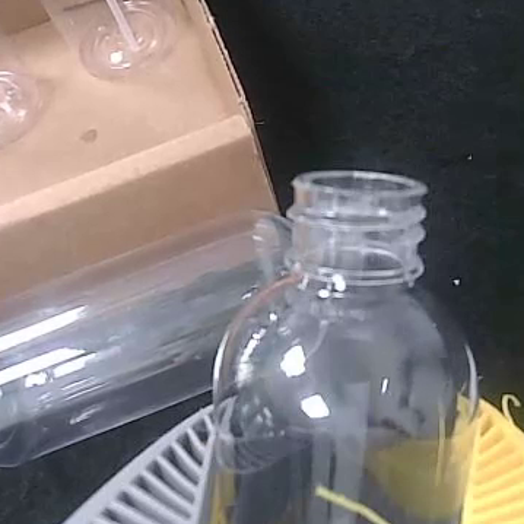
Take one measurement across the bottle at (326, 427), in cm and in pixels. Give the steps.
Actual span ≈ 4.1 cm
Endpoints: (216, 427), (473, 427)
Span in the image = 473 − 216 = 257 px
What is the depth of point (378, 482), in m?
0.097
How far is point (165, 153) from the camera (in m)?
0.142
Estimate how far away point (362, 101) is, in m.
0.247
